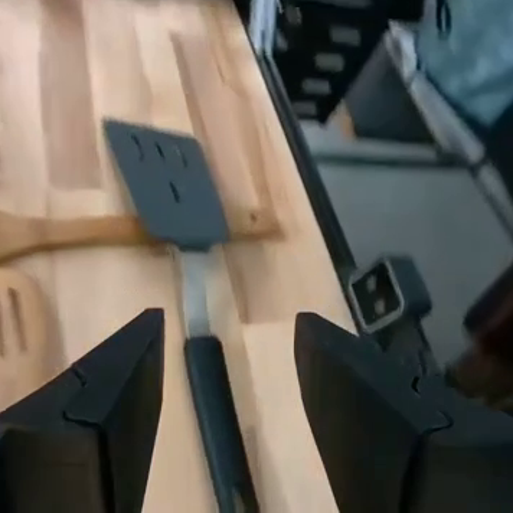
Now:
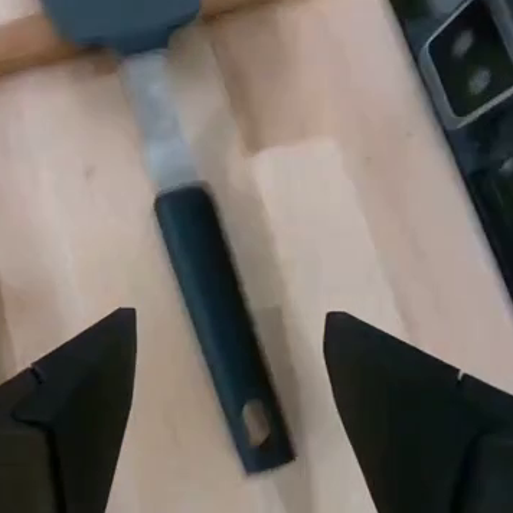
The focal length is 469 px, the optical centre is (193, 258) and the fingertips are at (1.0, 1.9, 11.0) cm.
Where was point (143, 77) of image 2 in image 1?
[188, 265]
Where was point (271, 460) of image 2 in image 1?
out of view
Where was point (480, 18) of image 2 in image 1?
[381, 273]
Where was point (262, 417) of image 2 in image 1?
[245, 499]
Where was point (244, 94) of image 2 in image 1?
[242, 288]
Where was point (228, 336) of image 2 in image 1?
[225, 436]
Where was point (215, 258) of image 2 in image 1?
[220, 382]
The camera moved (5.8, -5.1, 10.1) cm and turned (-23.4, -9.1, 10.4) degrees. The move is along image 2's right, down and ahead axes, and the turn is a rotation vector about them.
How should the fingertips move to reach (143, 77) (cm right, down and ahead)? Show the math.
Match in image 1: (188, 265)
Lens distortion: small
Without the rotation = (188, 265) rotated by (23.4, 9.1, -10.4) degrees = (249, 57)
Parallax in x = 249 - 143 = 106 px
Pixels from centre = 249 - 193 = 56 px
Depth = (focal length * move right - pixels from centre * move ahead) / parallax = (469 * 5.8 - 56 * 10.1) / 106 = (2720.2 - 565.6) / 106 = 2154.6 / 106 = 20.3 cm
Right of the camera = (x - centre x) * depth / focal length = (143 - 193) * 20.3 / 469 = -2.2 cm
Down from the camera = (y - centre y) * depth / focal length = (77 - 258) * 20.3 / 469 = -7.8 cm
From the fingertips = (right, down, depth) - fingertips = (-2.2, -7.8, 20.3) - (1.0, 1.9, 11.0) = (-3.2, -9.7, 9.3) cm
Between the fingers? no
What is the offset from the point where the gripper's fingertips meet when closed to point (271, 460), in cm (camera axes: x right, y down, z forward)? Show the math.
Match in image 1: out of view, so can't triangulate
Depth by eye ≈ 17.7 cm
Right of the camera = (x - centre x) * depth / focal length = (271 - 193) * 17.7 / 469 = 2.9 cm
Down from the camera = (y - centre y) * depth / focal length = (460 - 258) * 17.7 / 469 = 7.6 cm
From the fingertips = (right, down, depth) - fingertips = (2.9, 7.6, 17.7) - (1.0, 1.9, 11.0) = (1.9, 5.7, 6.7) cm
Between the fingers? no
